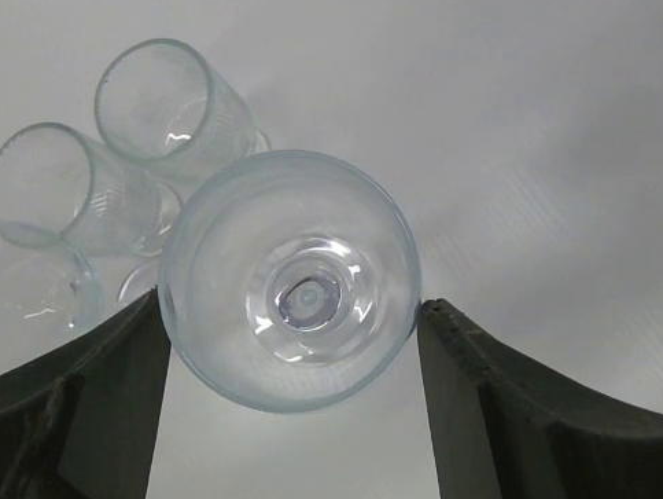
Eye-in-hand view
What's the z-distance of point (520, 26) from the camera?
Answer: 13.9 inches
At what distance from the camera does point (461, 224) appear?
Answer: 13.6 inches
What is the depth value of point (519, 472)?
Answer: 2.8 inches
